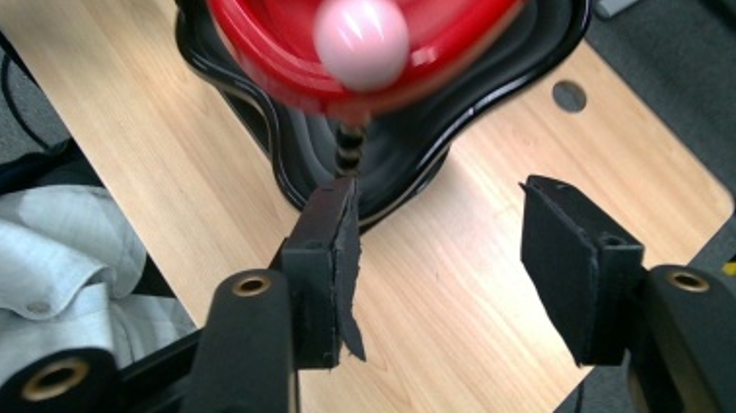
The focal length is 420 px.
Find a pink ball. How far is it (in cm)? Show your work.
Location: (361, 36)
Edges: (320, 59), (401, 18)
Apparent size = √((401 − 320)² + (59 − 18)²) = 91 px
True size ≈ 3.0 cm
Depth = focal length × true size / apparent size = 420 × 3.0 / 91 = 13.8 cm
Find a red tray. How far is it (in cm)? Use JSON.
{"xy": [287, 53], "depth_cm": 16.3}
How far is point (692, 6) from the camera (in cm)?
155.4
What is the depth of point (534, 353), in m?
0.447
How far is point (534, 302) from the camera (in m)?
0.465
